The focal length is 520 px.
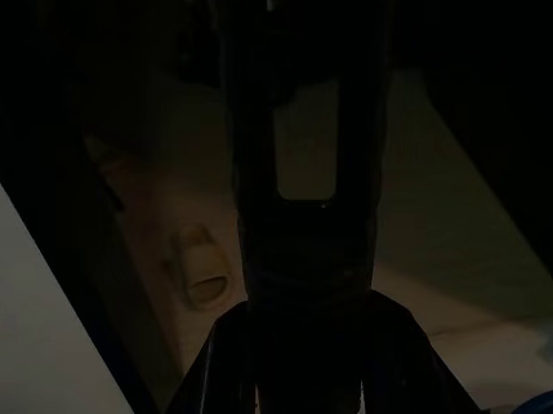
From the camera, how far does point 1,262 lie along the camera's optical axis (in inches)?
19.20

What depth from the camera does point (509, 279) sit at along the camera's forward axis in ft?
3.153

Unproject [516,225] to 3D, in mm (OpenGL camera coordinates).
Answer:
(482, -37, -1060)

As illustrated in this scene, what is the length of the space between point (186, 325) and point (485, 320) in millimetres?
529

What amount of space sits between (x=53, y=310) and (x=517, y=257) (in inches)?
32.61

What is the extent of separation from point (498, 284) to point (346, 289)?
3.185ft

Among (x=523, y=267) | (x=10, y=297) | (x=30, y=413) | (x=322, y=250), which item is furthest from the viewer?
(x=523, y=267)

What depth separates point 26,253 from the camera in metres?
0.486

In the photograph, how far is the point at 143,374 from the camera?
0.635 meters

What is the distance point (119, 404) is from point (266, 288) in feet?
2.184

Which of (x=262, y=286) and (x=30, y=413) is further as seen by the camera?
(x=30, y=413)

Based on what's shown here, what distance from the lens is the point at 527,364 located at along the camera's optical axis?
0.842m

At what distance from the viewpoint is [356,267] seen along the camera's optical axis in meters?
0.077

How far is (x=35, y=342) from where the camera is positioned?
56.3 cm

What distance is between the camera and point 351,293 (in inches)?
3.12

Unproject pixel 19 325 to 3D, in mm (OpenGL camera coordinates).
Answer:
(-272, -126, -543)

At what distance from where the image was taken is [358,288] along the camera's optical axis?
3.14 inches

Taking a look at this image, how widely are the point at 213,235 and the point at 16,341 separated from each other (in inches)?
23.22

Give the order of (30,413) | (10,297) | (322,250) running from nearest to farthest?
(322,250)
(10,297)
(30,413)

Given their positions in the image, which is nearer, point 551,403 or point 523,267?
point 551,403

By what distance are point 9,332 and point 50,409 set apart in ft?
0.525

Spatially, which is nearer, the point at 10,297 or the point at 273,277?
the point at 273,277

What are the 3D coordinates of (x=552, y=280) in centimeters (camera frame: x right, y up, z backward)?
(49.9, -13.3, -95.3)
